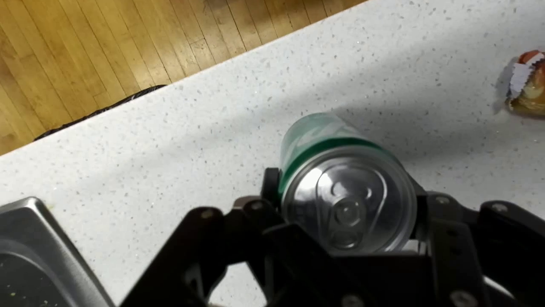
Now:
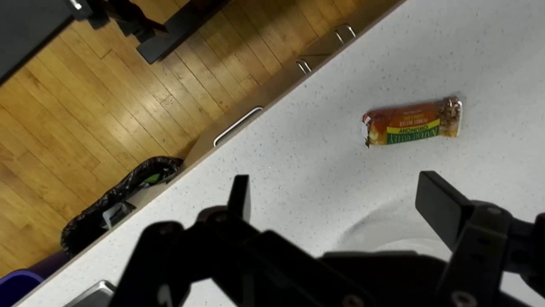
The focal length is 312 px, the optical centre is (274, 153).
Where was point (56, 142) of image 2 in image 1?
[65, 54]
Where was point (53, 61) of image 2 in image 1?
out of view
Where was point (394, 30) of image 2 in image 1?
out of view
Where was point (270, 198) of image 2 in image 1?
hidden
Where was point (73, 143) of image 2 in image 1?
[83, 61]
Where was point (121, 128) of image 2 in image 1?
[140, 60]
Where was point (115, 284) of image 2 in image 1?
[50, 209]
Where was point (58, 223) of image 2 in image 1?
hidden
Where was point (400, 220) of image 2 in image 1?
hidden
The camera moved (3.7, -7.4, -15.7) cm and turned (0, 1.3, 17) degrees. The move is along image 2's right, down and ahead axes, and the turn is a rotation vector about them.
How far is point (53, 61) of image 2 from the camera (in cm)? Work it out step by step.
Match in image 1: out of view, so can't triangulate
Depth by eye ~ 116.7 cm
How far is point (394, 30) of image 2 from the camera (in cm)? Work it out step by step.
Match in image 1: out of view, so can't triangulate
Depth by eye ~ 37.3 cm
